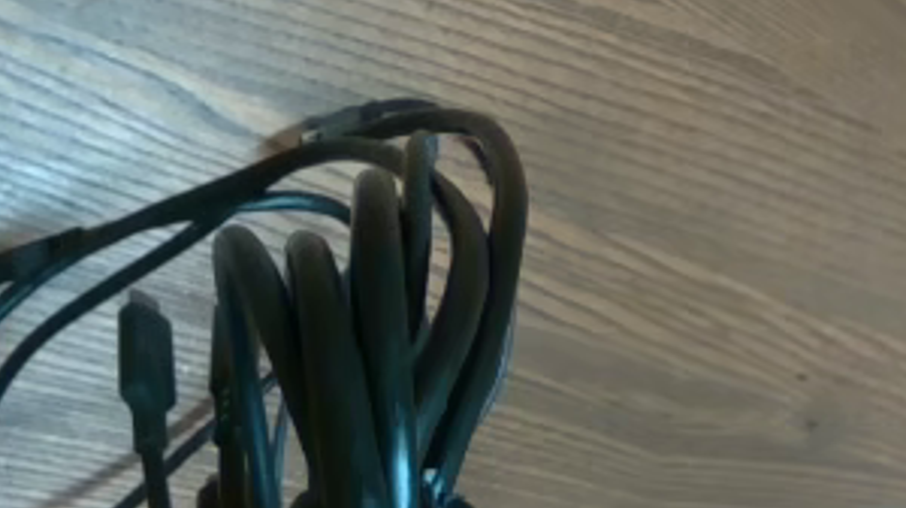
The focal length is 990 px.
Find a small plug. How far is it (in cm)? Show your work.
Pixel: (146, 367)
Edges: (146, 297), (146, 449)
Apparent span = 449 - 297 = 152 px
Real span ≈ 4.9 cm
Distance = focal length · real span / apparent span = 990 · 4.9 / 152 = 31.9 cm
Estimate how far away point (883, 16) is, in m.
0.594
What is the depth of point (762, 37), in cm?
52.3
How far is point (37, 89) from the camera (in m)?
0.307
